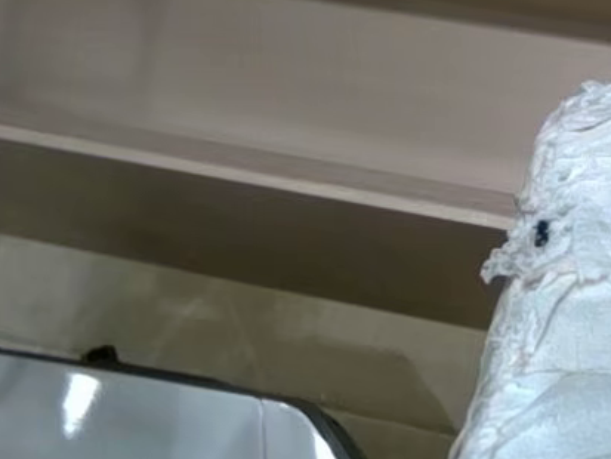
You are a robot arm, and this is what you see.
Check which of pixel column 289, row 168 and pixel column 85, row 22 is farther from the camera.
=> Pixel column 85, row 22, I'd say.
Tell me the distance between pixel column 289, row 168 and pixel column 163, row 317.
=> Just about 53.1 cm.
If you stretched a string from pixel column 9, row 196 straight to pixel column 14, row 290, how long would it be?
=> Approximately 44.3 cm.
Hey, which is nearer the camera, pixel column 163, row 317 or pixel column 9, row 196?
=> Pixel column 9, row 196.
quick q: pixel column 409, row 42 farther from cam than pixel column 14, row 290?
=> No
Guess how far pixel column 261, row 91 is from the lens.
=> That's 64.8 cm.
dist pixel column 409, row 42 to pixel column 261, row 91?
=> About 10.2 cm.
